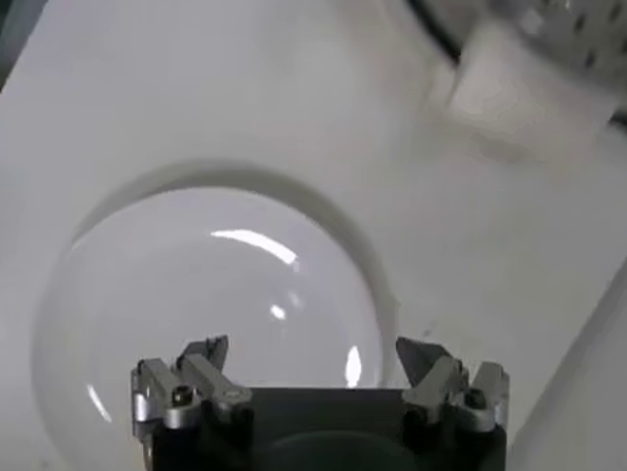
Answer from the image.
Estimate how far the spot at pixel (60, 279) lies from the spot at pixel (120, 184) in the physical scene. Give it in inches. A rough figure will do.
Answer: 4 inches.
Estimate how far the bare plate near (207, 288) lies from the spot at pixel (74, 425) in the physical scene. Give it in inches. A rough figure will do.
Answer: 7 inches.
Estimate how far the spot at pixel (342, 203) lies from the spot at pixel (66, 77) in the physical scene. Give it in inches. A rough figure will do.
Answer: 11 inches.
